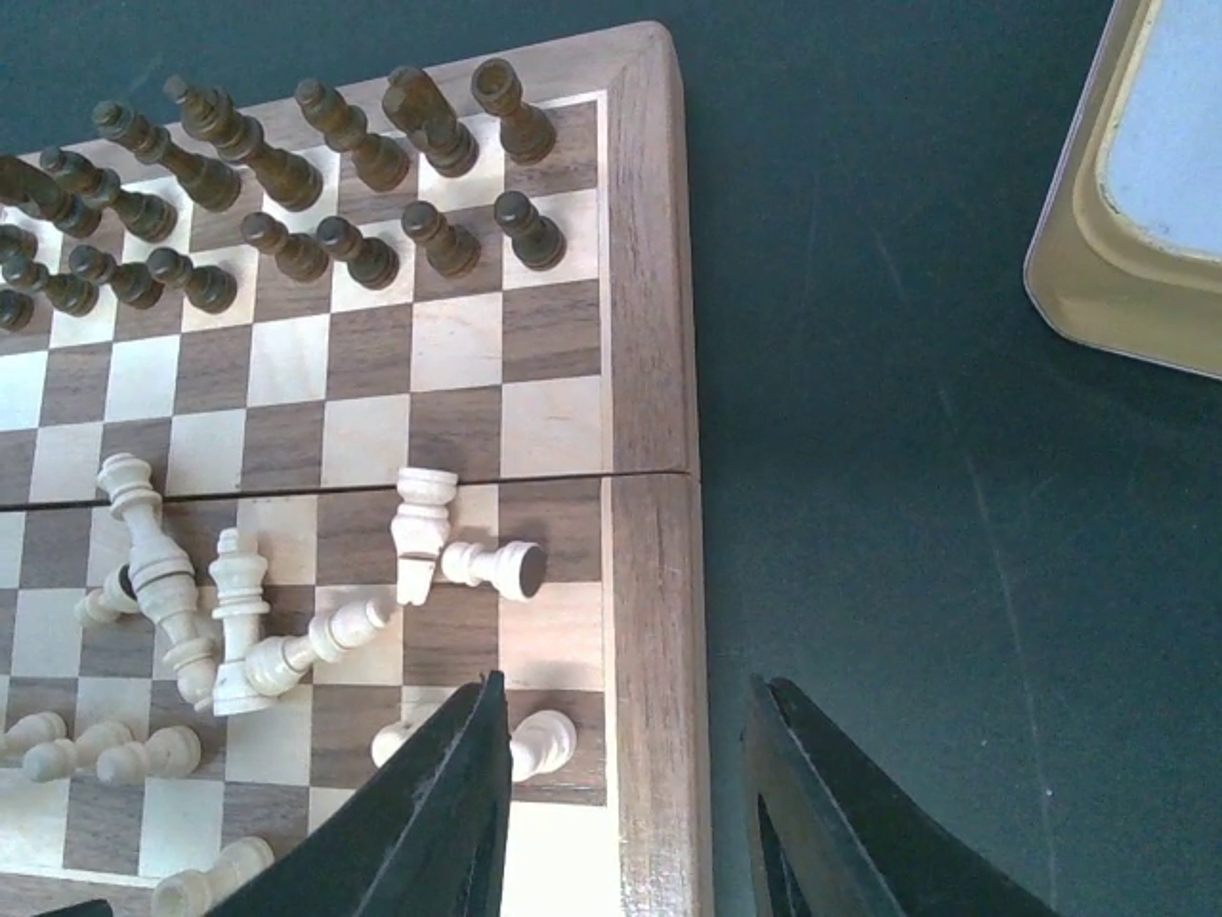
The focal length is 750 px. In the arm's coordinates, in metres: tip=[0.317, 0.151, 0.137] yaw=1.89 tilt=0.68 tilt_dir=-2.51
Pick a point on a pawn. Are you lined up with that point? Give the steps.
Pawn: pixel (371, 258)
Where the gripper would land if lowered vertically: (728, 656)
Gap right in the picture ~ -0.102 m
Gap up in the picture ~ 0.119 m
Picture right, in the arm's axes = (cos(yaw), sin(yaw)) = (cos(1.89), sin(1.89)) = (-0.314, 0.949)
Picture up, in the arm's axes = (-sin(yaw), cos(yaw)) = (-0.949, -0.314)
Move = gap right * picture right + gap up * picture up = -0.102 * (-0.314, 0.949) + 0.119 * (-0.949, -0.314) = (-0.081, -0.134) m
Target = tip + move = (0.317, 0.151) + (-0.081, -0.134) = (0.236, 0.017) m
Distance to move = sqrt((-0.081)**2 + (-0.134)**2) = 0.157 m
Lined up (within 0.02 m)? 0.157 >= 0.02, so no
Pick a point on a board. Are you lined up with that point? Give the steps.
Board: pixel (273, 411)
Where the gripper would land if lowered vertically: (728, 656)
Gap right in the picture ~ -0.142 m
Gap up in the picture ~ 0.076 m
Picture right, in the arm's axes = (cos(yaw), sin(yaw)) = (cos(1.89), sin(1.89)) = (-0.314, 0.949)
Picture up, in the arm's axes = (-sin(yaw), cos(yaw)) = (-0.949, -0.314)
Move = gap right * picture right + gap up * picture up = -0.142 * (-0.314, 0.949) + 0.076 * (-0.949, -0.314) = (-0.028, -0.159) m
Target = tip + move = (0.317, 0.151) + (-0.028, -0.159) = (0.289, -0.008) m
Distance to move = sqrt((-0.028)**2 + (-0.159)**2) = 0.161 m
Lined up (within 0.02 m)? 0.161 >= 0.02, so no
